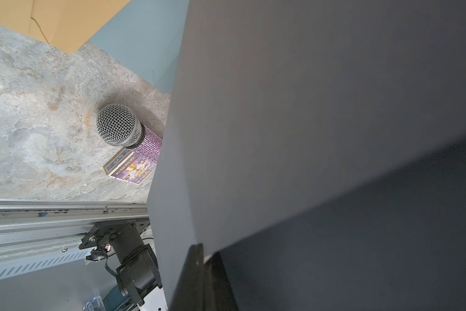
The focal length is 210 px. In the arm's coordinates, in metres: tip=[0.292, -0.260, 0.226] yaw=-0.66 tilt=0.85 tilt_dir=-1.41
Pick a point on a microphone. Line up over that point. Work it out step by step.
Microphone: at (120, 127)
Spot straight below the gripper: (54, 34)
Error right in the picture ≈ 0.005 m
Error up in the picture ≈ -0.098 m
Picture right, in the arm's axes = (cos(yaw), sin(yaw)) = (cos(-0.66), sin(-0.66)) = (0.790, -0.613)
Picture up, in the arm's axes = (-sin(yaw), cos(yaw)) = (0.613, 0.790)
Move = error right × picture right + error up × picture up = 0.005 × (0.790, -0.613) + (-0.098) × (0.613, 0.790) = (-0.056, -0.080) m
New position = tip + move = (0.292, -0.260) + (-0.056, -0.080) = (0.236, -0.340) m
Length of the move = √((-0.056)² + (-0.080)²) = 0.098 m
Lined up to begin with (within 0.02 m)? 0.098 ≥ 0.02, so no
